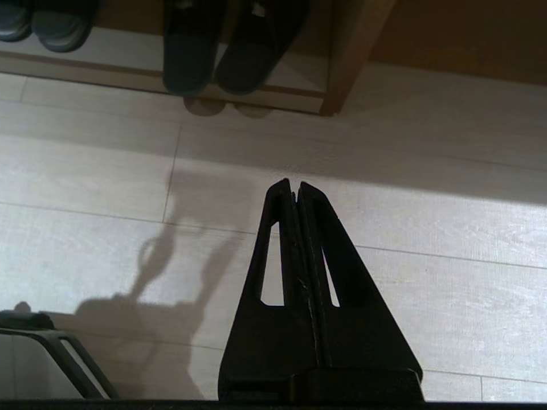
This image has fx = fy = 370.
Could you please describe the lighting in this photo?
Rather dim, with soft shadows

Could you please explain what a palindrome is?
A palindrome is a word or phrase that reads the same forwards and backwards, such as "level".

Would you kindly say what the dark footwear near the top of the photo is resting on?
A low shelf

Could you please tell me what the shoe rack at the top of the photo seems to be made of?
It seems to be made of wood or a wood-look material.

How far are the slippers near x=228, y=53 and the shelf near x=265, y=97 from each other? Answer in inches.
3.9

